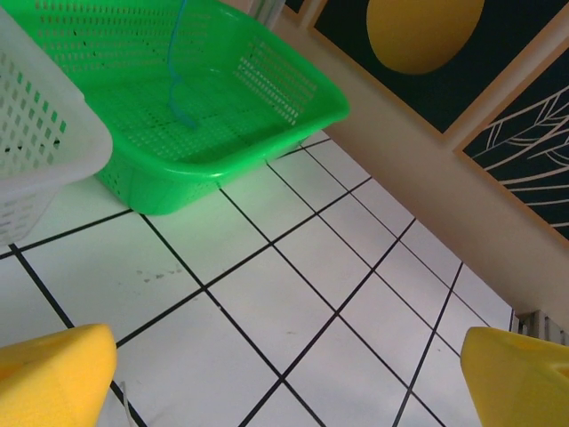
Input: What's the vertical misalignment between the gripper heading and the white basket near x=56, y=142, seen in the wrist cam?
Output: Up by 0.011 m
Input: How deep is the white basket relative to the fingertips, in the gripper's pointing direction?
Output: Roughly 0.166 m
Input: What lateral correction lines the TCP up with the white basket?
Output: Left by 0.158 m
